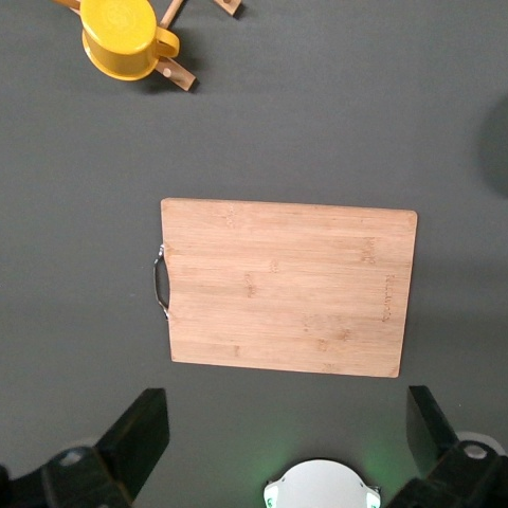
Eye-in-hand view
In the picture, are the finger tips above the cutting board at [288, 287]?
No.
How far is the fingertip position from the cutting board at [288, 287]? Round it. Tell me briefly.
Close to 0.39 m.
